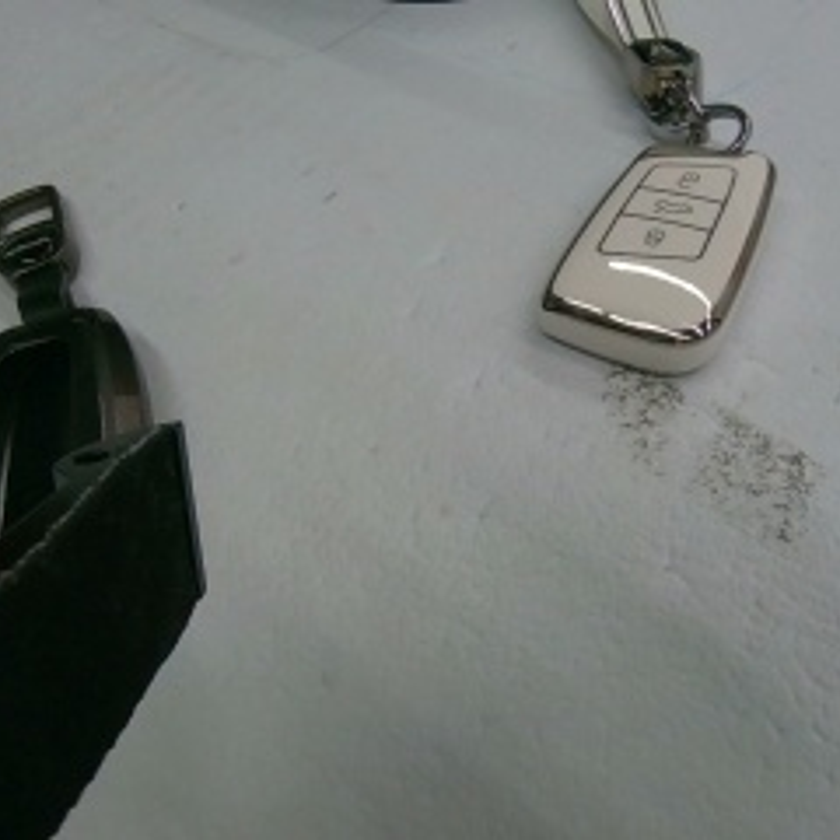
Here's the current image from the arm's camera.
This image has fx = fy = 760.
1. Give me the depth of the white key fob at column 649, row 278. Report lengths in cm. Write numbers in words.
seventeen centimetres
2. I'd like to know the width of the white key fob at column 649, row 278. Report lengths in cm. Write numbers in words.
four centimetres
